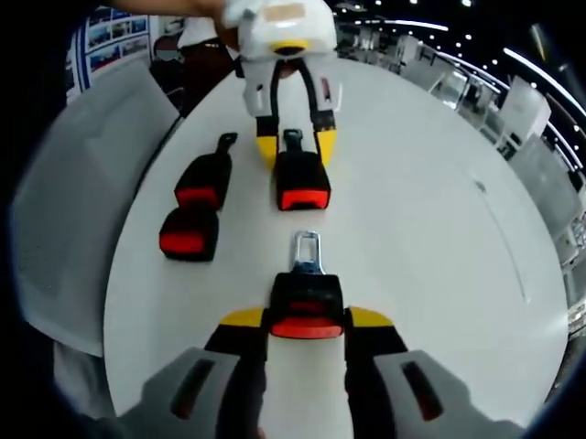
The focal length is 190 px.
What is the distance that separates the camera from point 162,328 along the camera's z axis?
0.114 m

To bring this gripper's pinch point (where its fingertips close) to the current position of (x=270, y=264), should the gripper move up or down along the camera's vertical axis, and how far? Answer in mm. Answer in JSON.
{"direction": "up", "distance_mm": 27}

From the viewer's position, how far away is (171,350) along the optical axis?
0.344 feet

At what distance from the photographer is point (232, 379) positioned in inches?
1.73

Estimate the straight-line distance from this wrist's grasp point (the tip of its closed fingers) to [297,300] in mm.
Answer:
20

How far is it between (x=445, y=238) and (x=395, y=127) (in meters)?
0.272

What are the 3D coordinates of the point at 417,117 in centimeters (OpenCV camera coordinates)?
(34.0, -30.8, 42.2)

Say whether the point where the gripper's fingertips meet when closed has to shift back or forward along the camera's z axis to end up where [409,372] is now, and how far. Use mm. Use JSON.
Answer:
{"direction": "back", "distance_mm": 81}

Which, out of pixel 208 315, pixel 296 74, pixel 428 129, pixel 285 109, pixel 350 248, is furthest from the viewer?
pixel 296 74

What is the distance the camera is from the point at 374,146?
27.8 centimetres

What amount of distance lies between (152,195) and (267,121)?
17.1cm

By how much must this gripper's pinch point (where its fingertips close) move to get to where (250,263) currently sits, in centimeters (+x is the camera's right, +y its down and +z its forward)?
(-4.6, -2.8, 3.2)

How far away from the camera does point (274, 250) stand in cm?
16.6

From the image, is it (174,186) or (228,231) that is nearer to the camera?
(228,231)

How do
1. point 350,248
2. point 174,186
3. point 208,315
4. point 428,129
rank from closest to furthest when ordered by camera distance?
1. point 208,315
2. point 350,248
3. point 174,186
4. point 428,129

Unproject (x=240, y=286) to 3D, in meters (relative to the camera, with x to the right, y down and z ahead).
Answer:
(-0.048, 0.051, 0.145)

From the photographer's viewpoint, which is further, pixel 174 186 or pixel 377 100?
pixel 377 100

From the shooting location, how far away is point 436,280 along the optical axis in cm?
15.6

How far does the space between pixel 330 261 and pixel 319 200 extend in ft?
0.186

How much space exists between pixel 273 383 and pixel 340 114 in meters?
0.423

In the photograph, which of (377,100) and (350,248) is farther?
(377,100)

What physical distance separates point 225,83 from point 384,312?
708mm

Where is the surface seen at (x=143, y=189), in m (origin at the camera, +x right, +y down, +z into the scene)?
(-0.214, -0.046, 0.198)

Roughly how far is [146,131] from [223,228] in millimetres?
262

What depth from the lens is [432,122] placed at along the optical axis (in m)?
0.435

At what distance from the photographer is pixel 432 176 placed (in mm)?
254

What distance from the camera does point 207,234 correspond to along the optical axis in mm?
142
